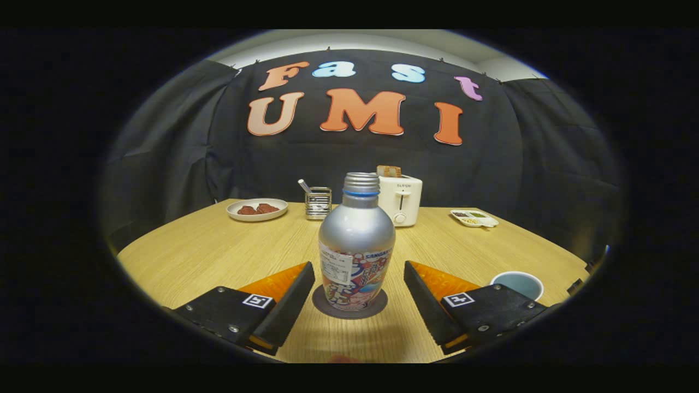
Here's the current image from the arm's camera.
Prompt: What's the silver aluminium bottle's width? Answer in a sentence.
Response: The silver aluminium bottle measures 2.5 inches across.

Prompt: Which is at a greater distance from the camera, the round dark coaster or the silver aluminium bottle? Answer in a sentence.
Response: Of the round dark coaster and the silver aluminium bottle, the one with the larger depth is the round dark coaster.

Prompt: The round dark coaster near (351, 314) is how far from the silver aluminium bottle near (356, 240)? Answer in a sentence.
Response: The vector from the silver aluminium bottle to the round dark coaster has a length of 4.7 inches.

